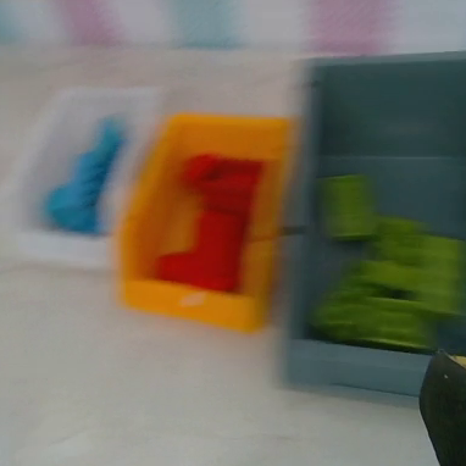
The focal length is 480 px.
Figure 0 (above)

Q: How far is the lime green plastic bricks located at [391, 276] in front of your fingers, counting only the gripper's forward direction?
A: 228 mm.
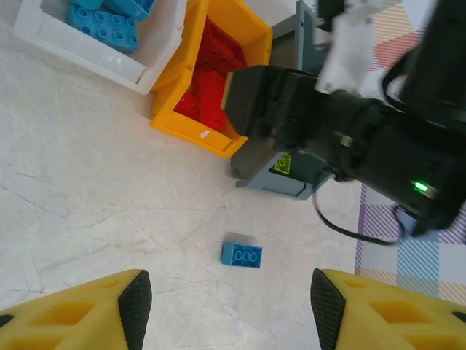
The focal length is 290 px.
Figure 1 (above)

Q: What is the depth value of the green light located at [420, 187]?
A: 165 mm.
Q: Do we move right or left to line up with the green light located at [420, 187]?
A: Right.
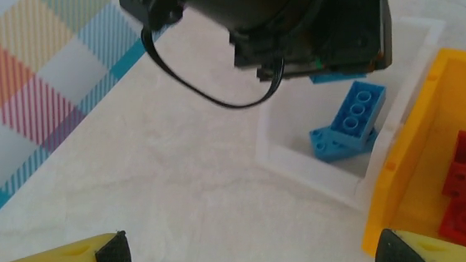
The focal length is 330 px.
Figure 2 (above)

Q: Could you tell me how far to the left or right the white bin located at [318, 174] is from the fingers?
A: 62 mm right.
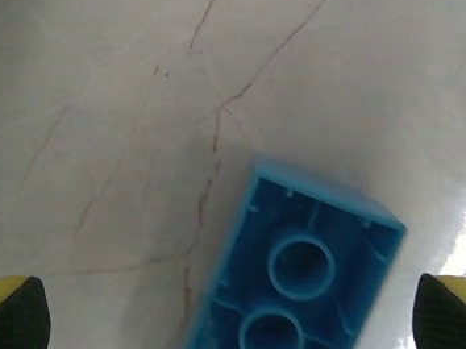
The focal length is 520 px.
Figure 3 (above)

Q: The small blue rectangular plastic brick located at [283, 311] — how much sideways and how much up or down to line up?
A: 10 mm right, 8 mm down.
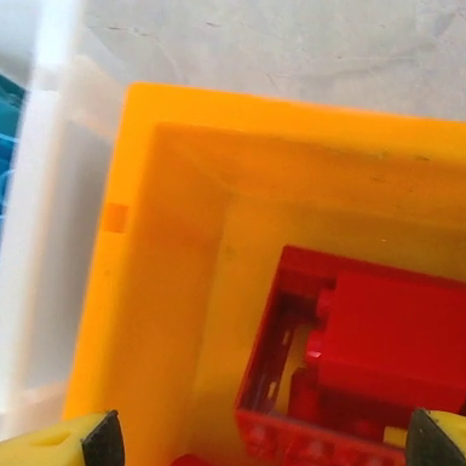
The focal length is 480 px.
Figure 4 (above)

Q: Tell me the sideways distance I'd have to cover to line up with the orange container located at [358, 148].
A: 22 mm right.
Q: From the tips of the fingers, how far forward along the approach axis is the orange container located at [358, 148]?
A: 40 mm.
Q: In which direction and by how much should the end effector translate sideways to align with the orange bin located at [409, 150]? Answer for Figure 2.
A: 123 mm right.
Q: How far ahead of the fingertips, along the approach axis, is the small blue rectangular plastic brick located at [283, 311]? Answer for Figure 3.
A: 5 mm.
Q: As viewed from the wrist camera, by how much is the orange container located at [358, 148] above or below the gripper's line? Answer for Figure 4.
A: 47 mm up.
